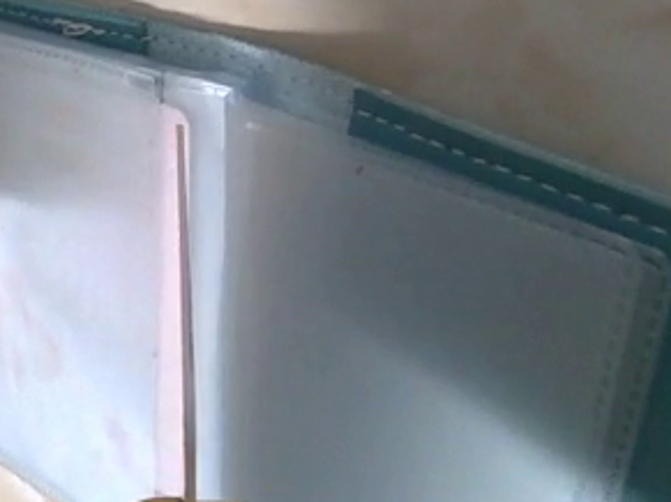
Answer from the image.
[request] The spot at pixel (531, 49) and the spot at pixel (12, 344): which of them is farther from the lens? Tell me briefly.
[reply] The spot at pixel (12, 344) is further away.
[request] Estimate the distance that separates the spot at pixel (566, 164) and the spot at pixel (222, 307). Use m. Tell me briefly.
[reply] Somewhere around 0.057 m.
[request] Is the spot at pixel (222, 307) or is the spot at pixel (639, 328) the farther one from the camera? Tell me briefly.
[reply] That's the spot at pixel (222, 307).
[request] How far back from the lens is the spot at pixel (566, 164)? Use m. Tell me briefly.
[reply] I'd say 0.114 m.
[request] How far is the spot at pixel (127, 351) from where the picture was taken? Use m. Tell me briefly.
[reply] Close to 0.155 m.
